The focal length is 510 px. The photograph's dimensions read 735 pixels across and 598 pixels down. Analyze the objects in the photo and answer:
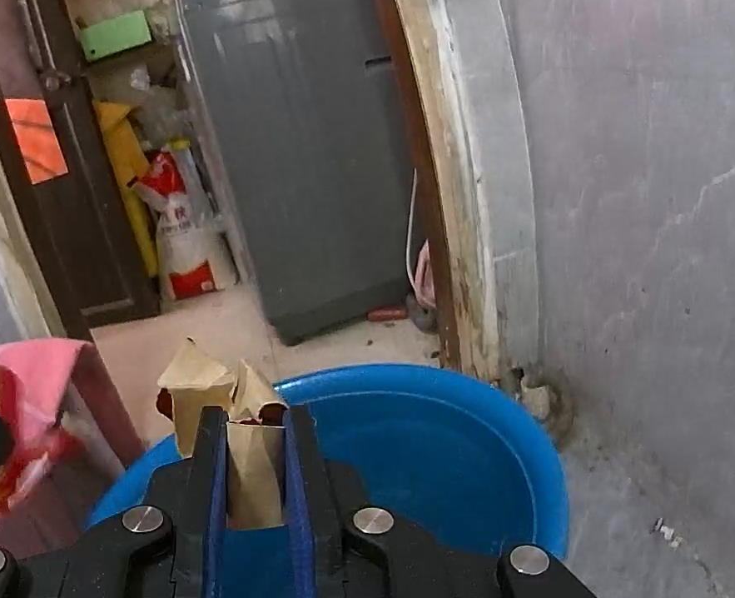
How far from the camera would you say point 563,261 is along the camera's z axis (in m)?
0.777

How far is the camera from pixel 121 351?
1.357 metres

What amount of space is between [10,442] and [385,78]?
3.556ft

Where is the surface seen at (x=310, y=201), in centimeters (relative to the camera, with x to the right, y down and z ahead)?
(-12.1, -21.3, 110.7)

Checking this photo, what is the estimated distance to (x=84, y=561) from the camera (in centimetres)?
6.0

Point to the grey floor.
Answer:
[667, 582]

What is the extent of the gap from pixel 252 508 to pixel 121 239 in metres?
1.524

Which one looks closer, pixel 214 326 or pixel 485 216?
pixel 485 216

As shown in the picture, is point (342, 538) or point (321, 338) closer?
point (342, 538)

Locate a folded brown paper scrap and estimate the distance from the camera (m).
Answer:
[251,457], 0.109 m

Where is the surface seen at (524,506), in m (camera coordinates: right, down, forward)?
(0.084, 0.102, 0.236)

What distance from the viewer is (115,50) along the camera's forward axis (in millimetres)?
1438

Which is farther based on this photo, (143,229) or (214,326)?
(143,229)

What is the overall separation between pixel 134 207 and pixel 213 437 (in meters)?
1.588

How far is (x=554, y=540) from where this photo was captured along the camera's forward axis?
0.193 meters

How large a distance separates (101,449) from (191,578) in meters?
0.331

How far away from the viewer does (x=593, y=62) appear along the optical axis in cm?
54.6

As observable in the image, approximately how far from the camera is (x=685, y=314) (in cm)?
52.8

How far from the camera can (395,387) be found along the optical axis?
34.0cm
